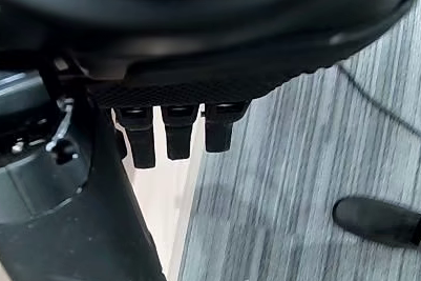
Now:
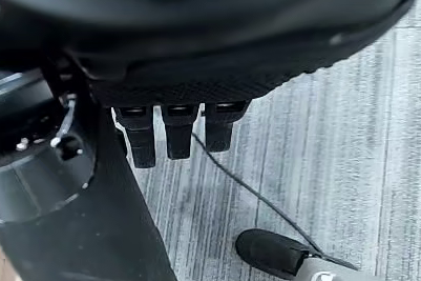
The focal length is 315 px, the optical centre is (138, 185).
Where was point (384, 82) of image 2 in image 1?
out of view
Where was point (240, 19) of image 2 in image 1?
on the gripper
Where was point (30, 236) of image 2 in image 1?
on the gripper
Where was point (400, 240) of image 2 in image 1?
out of view
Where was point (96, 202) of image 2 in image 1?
on the gripper
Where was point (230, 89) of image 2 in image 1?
on the gripper
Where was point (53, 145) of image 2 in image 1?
moved
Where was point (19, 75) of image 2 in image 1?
on the gripper
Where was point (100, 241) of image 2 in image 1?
on the gripper
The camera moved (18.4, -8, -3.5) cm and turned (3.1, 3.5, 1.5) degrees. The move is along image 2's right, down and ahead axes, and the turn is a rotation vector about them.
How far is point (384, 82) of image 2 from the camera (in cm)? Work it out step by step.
Same point in image 1: out of view, so can't triangulate
Depth by eye ≈ 52.9 cm
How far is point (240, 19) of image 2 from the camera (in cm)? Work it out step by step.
Same point in image 1: it moves with the camera, so can't triangulate
Depth by eye ≈ 5.2 cm
